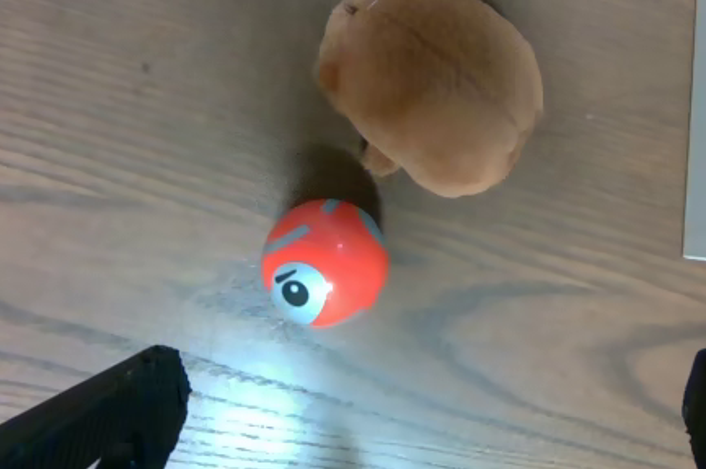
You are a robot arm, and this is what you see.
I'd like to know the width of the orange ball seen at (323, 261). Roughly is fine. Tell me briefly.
Around 5 cm across.

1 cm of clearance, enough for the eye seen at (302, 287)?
no

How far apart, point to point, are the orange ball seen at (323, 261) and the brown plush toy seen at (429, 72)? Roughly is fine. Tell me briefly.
~9 cm

